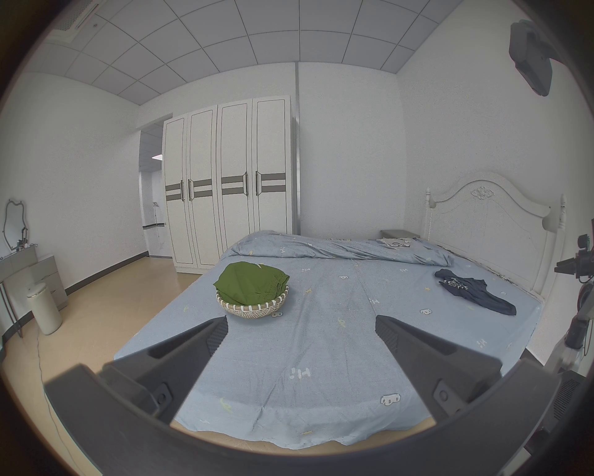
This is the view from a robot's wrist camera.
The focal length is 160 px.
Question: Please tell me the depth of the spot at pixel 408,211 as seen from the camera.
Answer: Approx. 195.8 cm

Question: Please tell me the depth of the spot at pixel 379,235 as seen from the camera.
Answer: Approx. 212.7 cm

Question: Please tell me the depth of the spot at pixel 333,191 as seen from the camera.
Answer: Approx. 203.3 cm

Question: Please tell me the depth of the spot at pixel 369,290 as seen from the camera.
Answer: Approx. 69.7 cm

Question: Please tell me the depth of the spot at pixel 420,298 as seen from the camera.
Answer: Approx. 58.6 cm

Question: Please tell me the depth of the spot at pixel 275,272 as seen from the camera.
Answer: Approx. 69.6 cm

